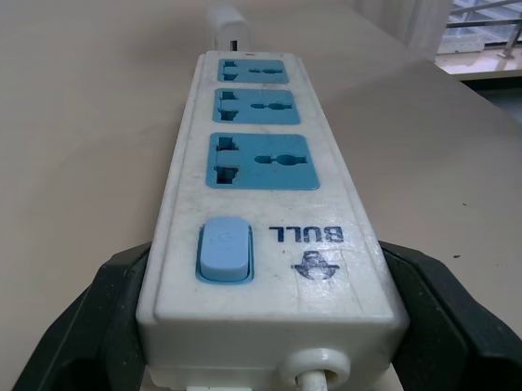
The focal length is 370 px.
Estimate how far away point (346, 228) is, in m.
0.09
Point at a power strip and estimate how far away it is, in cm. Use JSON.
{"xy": [268, 288], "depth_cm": 7.8}
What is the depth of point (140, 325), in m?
0.07
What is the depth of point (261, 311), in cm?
7.4
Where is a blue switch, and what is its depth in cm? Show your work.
Location: (226, 243)
Endpoints: (200, 250), (251, 250)
Size in the image = 251 - 200 = 51 px
Physical size ≈ 1.1 cm
Distance = focal length × physical size / size in the image = 370 × 1.1 / 51 = 8.0 cm
